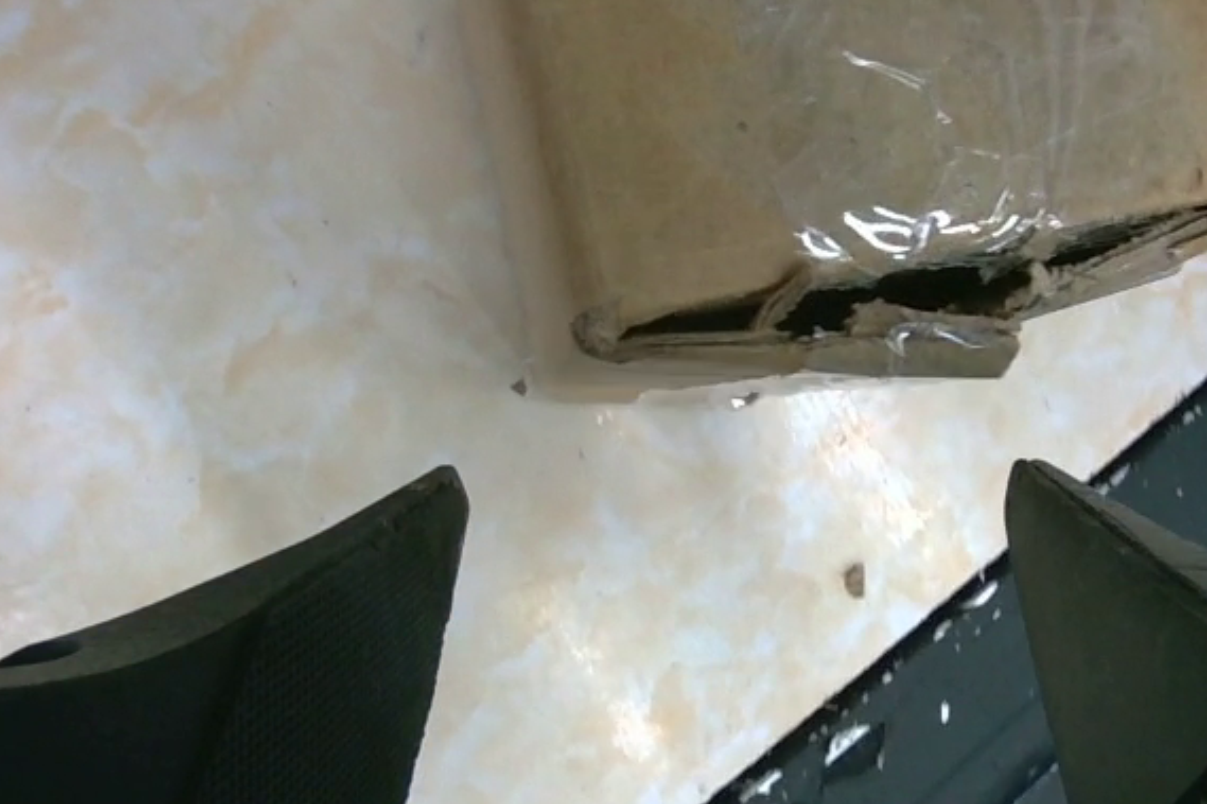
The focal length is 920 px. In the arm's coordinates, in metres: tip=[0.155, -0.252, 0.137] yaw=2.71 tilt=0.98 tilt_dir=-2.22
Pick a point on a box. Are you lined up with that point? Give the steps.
Box: at (896, 90)
Where the gripper would land, going straight down: (607, 460)
Gap right in the picture ≈ -0.003 m
Gap up in the picture ≈ 0.043 m
Picture right, in the arm's axes = (cos(yaw), sin(yaw)) = (cos(2.71), sin(2.71)) = (-0.908, 0.418)
Picture up, in the arm's axes = (-sin(yaw), cos(yaw)) = (-0.418, -0.908)
Move = gap right × picture right + gap up × picture up = -0.003 × (-0.908, 0.418) + 0.043 × (-0.418, -0.908) = (-0.015, -0.040) m
Goal = tip + move = (0.155, -0.252) + (-0.015, -0.040) = (0.140, -0.292) m
Distance to move = √((-0.015)² + (-0.040)²) = 0.043 m
Lined up (within 0.02 m)? 0.043 ≥ 0.02, so no
